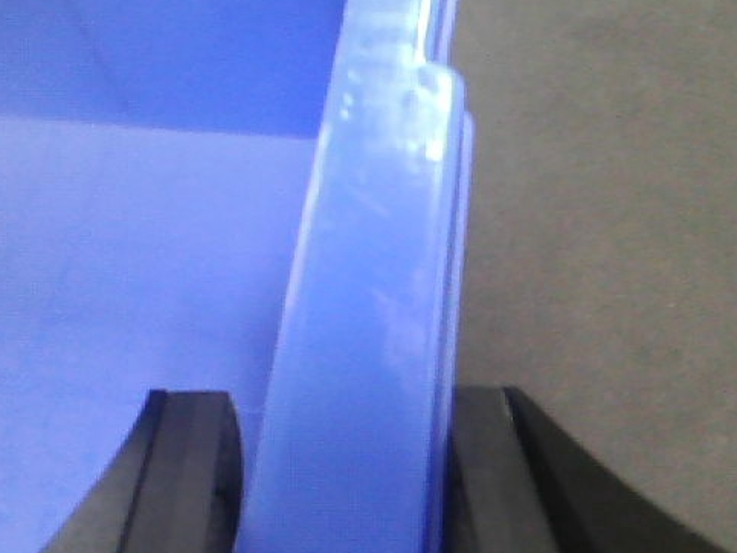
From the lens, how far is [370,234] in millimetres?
116

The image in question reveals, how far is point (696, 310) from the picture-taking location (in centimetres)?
49.0

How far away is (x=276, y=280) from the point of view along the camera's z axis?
299 millimetres

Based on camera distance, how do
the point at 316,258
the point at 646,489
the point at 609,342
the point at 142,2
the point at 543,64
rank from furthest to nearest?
the point at 543,64
the point at 609,342
the point at 646,489
the point at 142,2
the point at 316,258

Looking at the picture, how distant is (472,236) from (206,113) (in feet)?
0.827

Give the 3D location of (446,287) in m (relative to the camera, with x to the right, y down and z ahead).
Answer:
(0.011, 0.002, 0.113)

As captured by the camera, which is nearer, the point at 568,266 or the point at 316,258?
the point at 316,258

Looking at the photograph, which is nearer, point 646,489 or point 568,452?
point 568,452

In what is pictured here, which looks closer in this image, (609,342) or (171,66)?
(171,66)

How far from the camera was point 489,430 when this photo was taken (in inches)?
4.02

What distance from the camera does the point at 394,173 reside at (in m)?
0.122

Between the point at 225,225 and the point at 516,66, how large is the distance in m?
0.369

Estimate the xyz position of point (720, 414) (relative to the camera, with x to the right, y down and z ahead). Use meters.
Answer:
(0.202, 0.079, 0.457)

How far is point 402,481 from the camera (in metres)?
0.099

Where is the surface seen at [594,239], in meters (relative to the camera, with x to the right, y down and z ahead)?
(0.150, -0.025, 0.517)

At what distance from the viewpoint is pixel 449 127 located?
0.415 ft

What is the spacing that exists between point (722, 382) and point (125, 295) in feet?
1.155

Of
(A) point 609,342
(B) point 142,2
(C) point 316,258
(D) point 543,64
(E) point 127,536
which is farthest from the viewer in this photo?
(D) point 543,64

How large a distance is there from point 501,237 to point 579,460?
433mm

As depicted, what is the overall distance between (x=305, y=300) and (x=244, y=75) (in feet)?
0.653

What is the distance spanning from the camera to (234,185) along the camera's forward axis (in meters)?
0.313

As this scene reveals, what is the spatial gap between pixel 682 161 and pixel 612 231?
0.081 metres

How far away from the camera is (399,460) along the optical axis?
10.0 centimetres
